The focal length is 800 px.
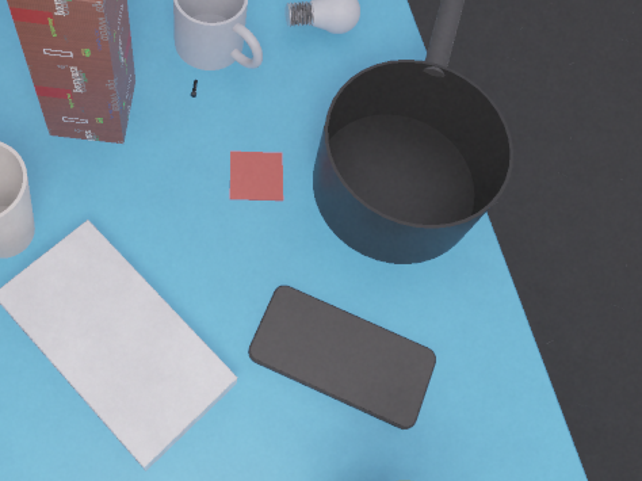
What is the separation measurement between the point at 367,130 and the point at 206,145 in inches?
6.45

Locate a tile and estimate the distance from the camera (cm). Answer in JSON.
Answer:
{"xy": [256, 176], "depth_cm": 77.2}

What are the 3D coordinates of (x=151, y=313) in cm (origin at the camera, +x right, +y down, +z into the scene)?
(-14.5, 6.2, 68.0)

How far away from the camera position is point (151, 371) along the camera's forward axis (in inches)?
26.08

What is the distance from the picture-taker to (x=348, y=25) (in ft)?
2.702

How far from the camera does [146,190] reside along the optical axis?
752 mm

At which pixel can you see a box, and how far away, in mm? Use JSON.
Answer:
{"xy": [75, 26], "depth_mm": 594}

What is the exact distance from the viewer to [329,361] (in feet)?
2.330

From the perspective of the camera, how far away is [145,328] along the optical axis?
675mm

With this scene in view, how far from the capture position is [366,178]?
2.583 ft

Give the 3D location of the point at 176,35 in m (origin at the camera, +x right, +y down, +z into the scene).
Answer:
(-0.146, -0.206, 0.788)

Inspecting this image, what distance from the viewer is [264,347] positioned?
2.315 feet

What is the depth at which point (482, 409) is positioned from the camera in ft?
2.374
